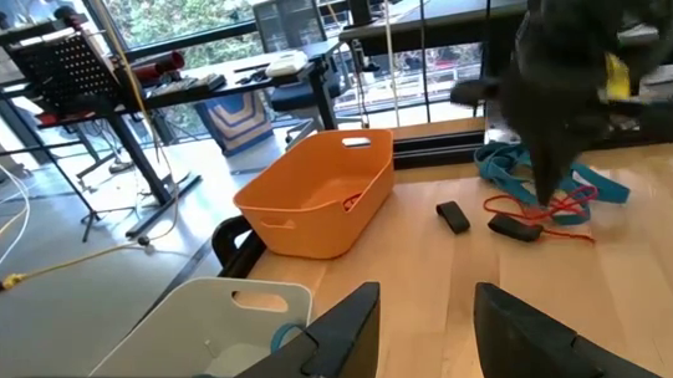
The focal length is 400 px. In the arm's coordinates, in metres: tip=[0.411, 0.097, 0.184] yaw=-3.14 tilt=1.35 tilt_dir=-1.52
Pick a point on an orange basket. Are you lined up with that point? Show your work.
Orange basket: at (329, 218)
Spot straight below the gripper: below the picture
Gap right in the picture ≈ -0.109 m
Gap up in the picture ≈ 0.277 m
Picture right, in the arm's axes = (cos(yaw), sin(yaw)) = (cos(-3.14), sin(-3.14)) = (-1.000, -0.002)
Picture up, in the arm's axes = (-sin(yaw), cos(yaw)) = (0.002, -1.000)
Move = gap right × picture right + gap up × picture up = -0.109 × (-1.000, -0.002) + 0.277 × (0.002, -1.000) = (0.110, -0.277) m
Goal = tip + move = (0.411, 0.097) + (0.110, -0.277) = (0.521, -0.180) m
Distance to move = √(0.110² + (-0.277)²) = 0.298 m
Lined up (within 0.02 m)? 0.298 ≥ 0.02, so no
